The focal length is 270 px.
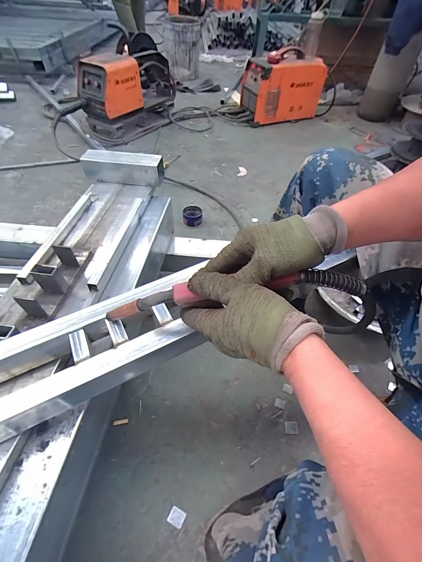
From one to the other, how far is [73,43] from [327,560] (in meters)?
3.021

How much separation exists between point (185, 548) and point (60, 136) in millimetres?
1695

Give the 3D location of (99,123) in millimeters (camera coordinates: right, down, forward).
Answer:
(-576, -819, 1407)

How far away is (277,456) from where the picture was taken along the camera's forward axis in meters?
0.602

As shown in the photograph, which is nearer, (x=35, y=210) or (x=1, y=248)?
(x=1, y=248)

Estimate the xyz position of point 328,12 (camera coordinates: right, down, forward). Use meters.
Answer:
(0.665, -1.515, 1.533)

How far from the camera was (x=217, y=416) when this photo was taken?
65.0cm

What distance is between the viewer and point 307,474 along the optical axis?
0.875ft

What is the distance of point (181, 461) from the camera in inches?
23.15

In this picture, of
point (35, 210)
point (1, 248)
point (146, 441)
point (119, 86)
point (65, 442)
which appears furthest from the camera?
point (119, 86)

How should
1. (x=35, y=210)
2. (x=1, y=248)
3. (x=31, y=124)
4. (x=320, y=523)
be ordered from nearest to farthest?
1. (x=320, y=523)
2. (x=1, y=248)
3. (x=35, y=210)
4. (x=31, y=124)

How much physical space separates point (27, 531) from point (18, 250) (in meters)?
0.697

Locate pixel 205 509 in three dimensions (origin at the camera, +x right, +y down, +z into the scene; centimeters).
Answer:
(-1.1, 45.3, 53.7)

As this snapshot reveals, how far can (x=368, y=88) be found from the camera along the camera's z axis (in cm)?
172.8

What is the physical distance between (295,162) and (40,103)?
60.42 inches

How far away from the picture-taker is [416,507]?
0.159m

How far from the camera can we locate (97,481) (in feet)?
1.829

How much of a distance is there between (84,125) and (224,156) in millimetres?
756

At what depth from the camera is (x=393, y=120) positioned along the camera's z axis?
1.769 m

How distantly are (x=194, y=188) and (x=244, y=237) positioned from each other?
100.1cm

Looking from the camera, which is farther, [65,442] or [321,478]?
[65,442]

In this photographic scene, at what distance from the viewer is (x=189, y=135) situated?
1543 millimetres

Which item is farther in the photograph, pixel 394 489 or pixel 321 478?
pixel 321 478
